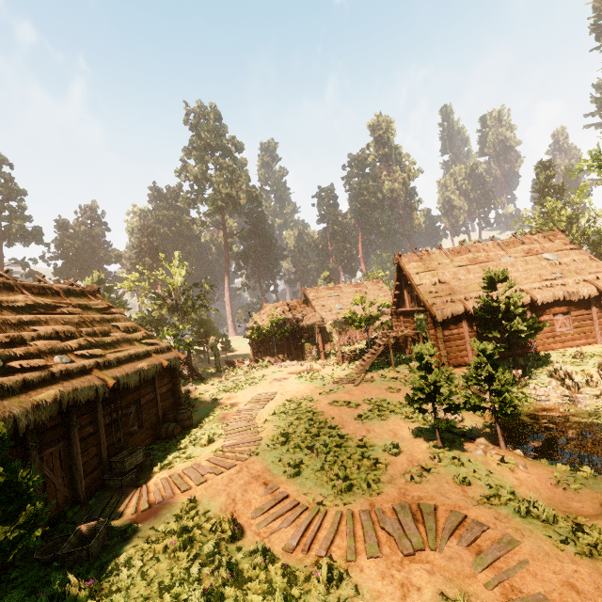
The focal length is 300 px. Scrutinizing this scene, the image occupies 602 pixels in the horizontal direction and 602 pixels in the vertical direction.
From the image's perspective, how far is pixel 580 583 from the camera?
17.5 feet

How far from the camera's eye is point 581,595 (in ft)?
16.9

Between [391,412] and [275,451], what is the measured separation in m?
5.86

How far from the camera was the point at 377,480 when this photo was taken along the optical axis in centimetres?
896

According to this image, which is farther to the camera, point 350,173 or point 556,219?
point 350,173

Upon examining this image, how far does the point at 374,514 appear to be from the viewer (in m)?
7.64

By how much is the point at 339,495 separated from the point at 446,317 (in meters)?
13.4

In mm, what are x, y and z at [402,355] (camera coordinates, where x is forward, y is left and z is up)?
(23422, -7868, -4209)

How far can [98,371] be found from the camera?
1057 cm

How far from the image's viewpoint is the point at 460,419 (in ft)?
41.6

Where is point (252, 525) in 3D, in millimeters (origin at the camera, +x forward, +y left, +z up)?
(7637, 1229, -5692)

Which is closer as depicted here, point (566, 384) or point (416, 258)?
point (566, 384)

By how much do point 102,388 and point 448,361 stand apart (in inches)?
712

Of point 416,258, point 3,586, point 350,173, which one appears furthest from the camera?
point 350,173

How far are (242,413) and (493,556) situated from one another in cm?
1201

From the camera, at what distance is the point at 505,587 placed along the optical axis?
5.48 m

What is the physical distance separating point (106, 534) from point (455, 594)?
7800 millimetres

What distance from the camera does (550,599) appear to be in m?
5.19

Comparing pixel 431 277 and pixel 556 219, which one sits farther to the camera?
pixel 556 219

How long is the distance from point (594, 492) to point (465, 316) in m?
11.9

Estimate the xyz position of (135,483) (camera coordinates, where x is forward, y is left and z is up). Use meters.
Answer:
(10.03, 5.50, -6.07)

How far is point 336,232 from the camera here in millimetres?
79562

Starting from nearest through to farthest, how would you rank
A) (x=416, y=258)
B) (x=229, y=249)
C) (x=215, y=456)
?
(x=215, y=456) < (x=416, y=258) < (x=229, y=249)
